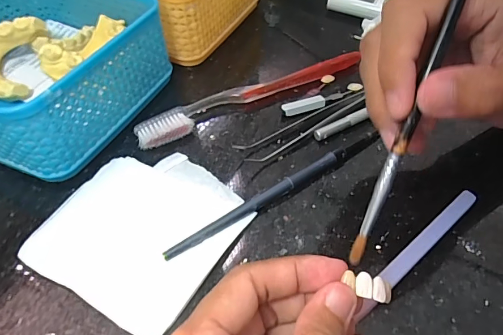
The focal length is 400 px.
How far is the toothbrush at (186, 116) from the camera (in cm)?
30.0
